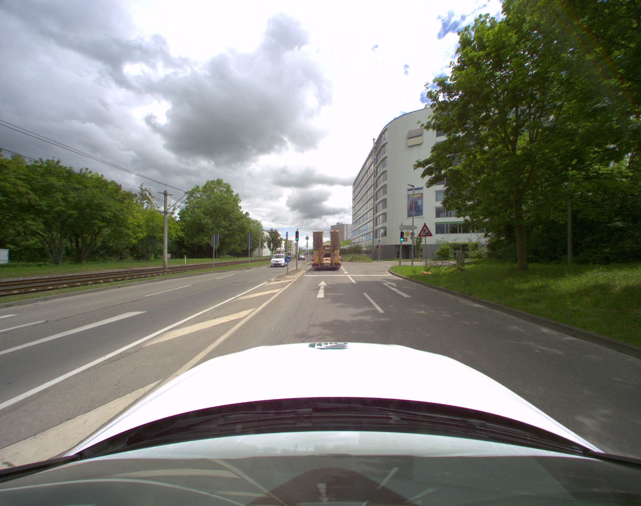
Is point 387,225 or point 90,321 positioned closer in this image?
point 90,321

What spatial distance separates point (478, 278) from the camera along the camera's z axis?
1026 centimetres

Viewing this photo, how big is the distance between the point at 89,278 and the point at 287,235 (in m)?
58.3

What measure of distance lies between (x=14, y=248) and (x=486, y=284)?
51.4 m

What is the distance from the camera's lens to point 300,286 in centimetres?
1140

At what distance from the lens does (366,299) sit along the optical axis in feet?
25.9

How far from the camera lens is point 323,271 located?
20.3 metres

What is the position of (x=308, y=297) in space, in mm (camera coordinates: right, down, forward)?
(-560, 1576, 8306)

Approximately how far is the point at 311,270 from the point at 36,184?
819 inches

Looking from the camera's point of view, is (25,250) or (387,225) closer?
(25,250)

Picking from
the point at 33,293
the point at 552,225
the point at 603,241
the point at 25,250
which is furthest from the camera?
the point at 25,250

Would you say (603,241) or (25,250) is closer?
(603,241)

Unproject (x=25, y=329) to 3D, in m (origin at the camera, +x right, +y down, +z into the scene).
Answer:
(-6.33, 1.62, 5.07)

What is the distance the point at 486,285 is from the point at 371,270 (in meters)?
12.4

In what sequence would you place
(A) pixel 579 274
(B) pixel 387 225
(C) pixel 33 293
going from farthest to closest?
(B) pixel 387 225
(C) pixel 33 293
(A) pixel 579 274

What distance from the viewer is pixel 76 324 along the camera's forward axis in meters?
5.44

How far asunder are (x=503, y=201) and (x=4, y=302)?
17.3 meters

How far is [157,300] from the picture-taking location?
8.11m

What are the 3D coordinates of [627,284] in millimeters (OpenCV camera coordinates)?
(7337, 788, 5826)

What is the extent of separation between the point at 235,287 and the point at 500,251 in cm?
2170

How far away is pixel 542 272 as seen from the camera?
8.56 metres

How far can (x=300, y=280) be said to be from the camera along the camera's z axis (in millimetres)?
13594

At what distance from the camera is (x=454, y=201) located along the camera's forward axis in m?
10.9
